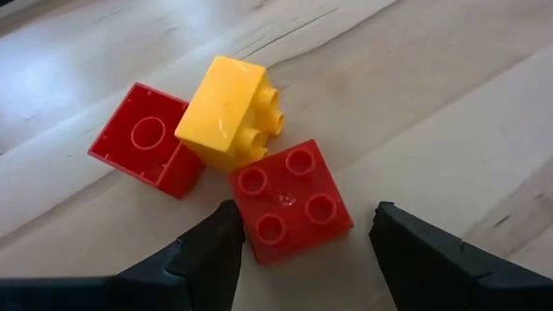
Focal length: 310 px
### Could you estimate how far point 192,84 is from the camera? No need to be exact.
138 mm

### Find the distance between point 474,204 and the camera. No need to be exact.
103 mm

### How much farther from the camera is point 85,42 than point 448,259? No need to be exact.
92 mm

### If you stretched a string from point 293,282 straight to point 192,84, how long would it be? No need to be exact.
93 mm

### What is the direct line distance between point 474,204 and point 85,42? No need to be exact.
187 mm

